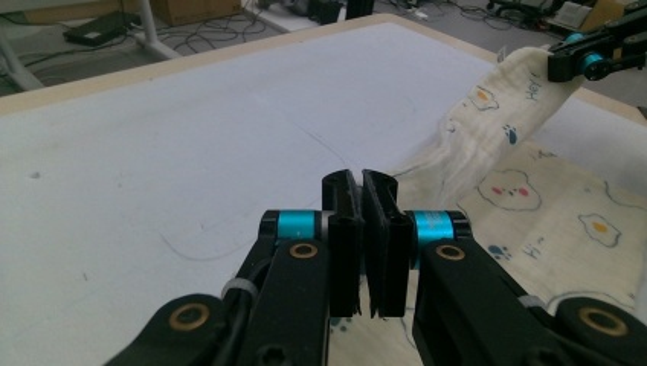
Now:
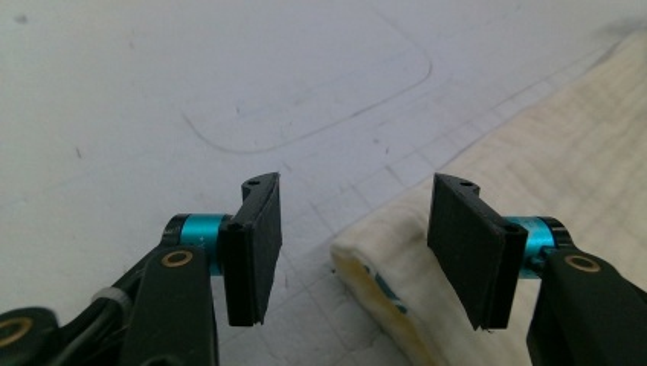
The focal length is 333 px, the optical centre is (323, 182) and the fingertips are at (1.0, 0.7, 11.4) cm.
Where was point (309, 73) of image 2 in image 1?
[254, 189]
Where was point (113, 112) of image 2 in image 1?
[109, 240]
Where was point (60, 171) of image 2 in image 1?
[72, 293]
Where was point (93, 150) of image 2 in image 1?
[96, 273]
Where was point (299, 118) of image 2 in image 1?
[248, 226]
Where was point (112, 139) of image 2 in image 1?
[109, 262]
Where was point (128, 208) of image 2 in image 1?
[124, 313]
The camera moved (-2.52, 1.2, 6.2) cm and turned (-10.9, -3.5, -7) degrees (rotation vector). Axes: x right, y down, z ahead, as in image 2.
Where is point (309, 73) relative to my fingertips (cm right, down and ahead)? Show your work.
In image 1: (254, 189)
Lens distortion: small
Corrected for the turn = (254, 189) rotated by (10.9, 3.5, 7) degrees = (278, 118)
Disparity in y = 118 − 73 = 45 px
Pixels from centre = 118 − 182 = -64 px
Depth = (focal length × move down − pixels from centre × move ahead) ÷ disparity = (333 × 1.2 − (-64) × 6.2) ÷ 45 = (399.6 − (-396.8)) ÷ 45 = 796.4 ÷ 45 = 17.7 cm
Right of the camera = (x − centre x) × depth ÷ focal length = (309 − 323) × 17.7 ÷ 333 = -0.7 cm
Down from the camera = (y − centre y) × depth ÷ focal length = (73 − 182) × 17.7 ÷ 333 = -5.8 cm
From the fingertips = (right, down, depth) − fingertips = (-0.7, -5.8, 17.7) − (1.0, 0.7, 11.4) = (-1.7, -6.5, 6.3) cm
Between the fingers? no
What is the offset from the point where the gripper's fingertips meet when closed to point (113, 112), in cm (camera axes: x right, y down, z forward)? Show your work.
In image 1: (109, 240)
Lens distortion: small
Corrected for the turn = (109, 240) rotated by (10.9, 3.5, 7) degrees = (137, 151)
Disparity in y = 151 − 112 = 39 px
Pixels from centre = 151 − 182 = -31 px
Depth = (focal length × move down − pixels from centre × move ahead) ÷ disparity = (333 × 1.2 − (-31) × 6.2) ÷ 39 = (399.6 − (-192.2)) ÷ 39 = 591.8 ÷ 39 = 15.2 cm
Right of the camera ≈ -9.7 cm
Down from the camera ≈ -3.3 cm
From the fingertips = (right, down, depth) − fingertips = (-9.7, -3.3, 15.2) − (1.0, 0.7, 11.4) = (-10.7, -4.0, 3.8) cm
Between the fingers? no
